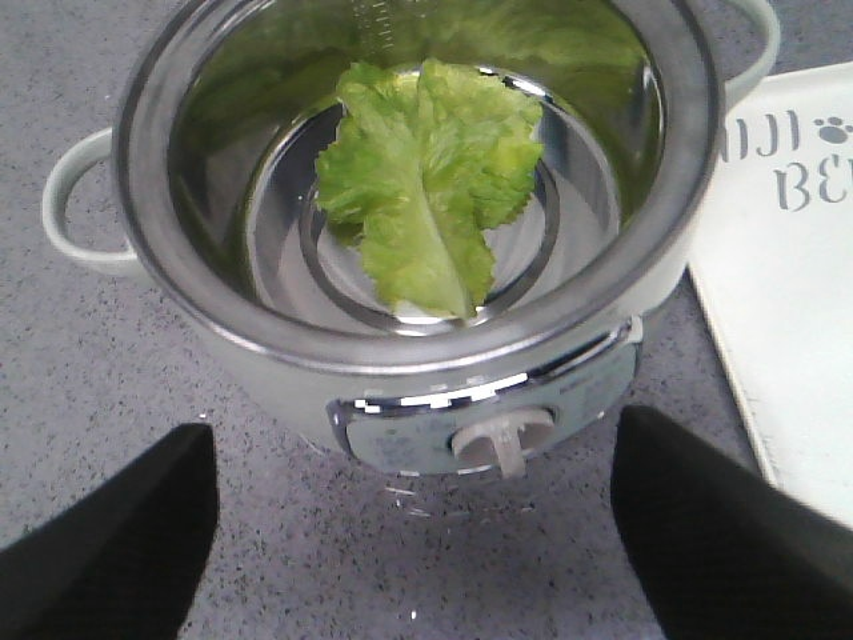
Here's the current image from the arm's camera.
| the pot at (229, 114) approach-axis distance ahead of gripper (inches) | 9.0 |
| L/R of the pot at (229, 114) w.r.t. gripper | left |
